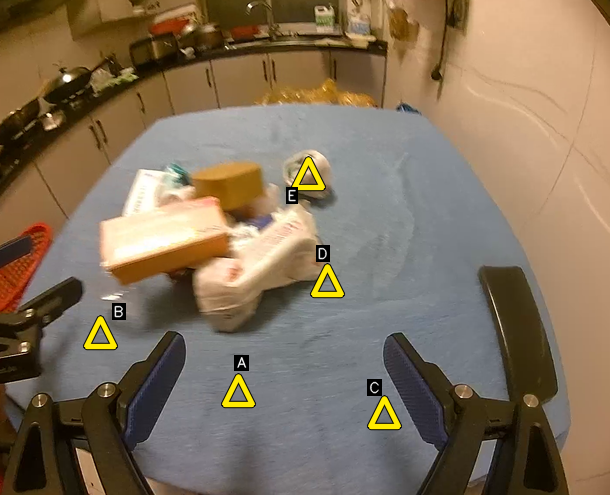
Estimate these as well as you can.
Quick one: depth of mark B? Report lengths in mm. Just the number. 205
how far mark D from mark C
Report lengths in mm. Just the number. 135
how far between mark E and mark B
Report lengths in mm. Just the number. 294
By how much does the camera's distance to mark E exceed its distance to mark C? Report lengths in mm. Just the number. 137
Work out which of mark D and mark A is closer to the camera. mark A
